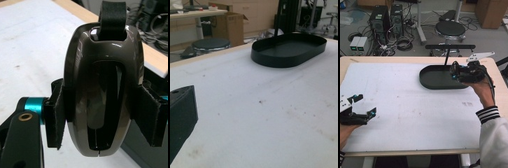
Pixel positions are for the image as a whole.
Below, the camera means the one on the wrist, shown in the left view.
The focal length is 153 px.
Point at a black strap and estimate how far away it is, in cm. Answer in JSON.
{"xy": [113, 16], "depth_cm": 7.1}
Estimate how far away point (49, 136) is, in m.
0.075
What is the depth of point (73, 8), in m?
0.553
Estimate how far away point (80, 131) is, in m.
0.094
